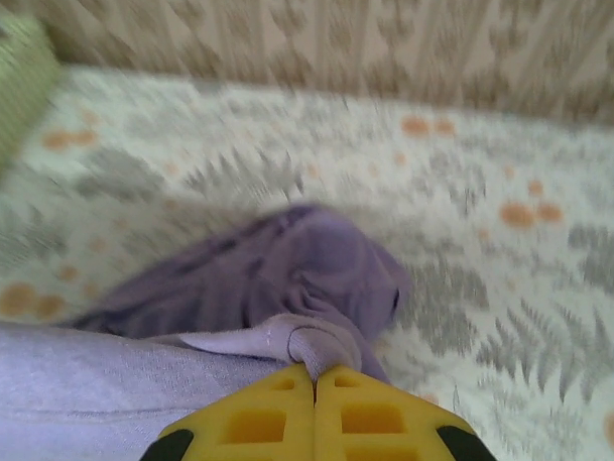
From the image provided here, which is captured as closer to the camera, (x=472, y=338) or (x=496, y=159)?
(x=472, y=338)

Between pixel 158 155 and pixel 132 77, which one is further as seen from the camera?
pixel 132 77

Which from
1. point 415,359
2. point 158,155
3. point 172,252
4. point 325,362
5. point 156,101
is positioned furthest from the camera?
point 156,101

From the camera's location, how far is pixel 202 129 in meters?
0.55

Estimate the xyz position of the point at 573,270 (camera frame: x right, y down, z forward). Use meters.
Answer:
(0.293, 0.044, 0.428)

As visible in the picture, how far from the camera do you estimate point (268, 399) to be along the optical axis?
0.07m

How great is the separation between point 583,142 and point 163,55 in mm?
620

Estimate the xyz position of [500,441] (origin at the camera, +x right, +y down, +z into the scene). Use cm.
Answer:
(17.0, 18.5, 34.0)

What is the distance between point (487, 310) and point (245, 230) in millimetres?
273

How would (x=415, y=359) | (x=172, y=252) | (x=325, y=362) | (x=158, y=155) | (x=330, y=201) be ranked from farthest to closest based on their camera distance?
1. (x=158, y=155)
2. (x=330, y=201)
3. (x=172, y=252)
4. (x=415, y=359)
5. (x=325, y=362)

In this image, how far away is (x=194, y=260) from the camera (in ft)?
1.40

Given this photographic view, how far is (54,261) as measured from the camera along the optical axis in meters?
0.44

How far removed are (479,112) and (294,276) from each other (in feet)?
1.25

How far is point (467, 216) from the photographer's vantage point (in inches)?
18.38

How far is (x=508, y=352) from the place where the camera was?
38.2 cm

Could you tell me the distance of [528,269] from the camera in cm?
42.9

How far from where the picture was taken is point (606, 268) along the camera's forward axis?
428 millimetres

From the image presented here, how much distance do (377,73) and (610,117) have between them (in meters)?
0.34

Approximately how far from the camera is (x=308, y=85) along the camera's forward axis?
23.81 inches

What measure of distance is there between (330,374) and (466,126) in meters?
0.54

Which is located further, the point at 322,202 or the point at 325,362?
the point at 322,202

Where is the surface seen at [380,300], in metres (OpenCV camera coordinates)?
(0.072, 0.068, 0.387)

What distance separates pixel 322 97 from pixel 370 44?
3.86 inches
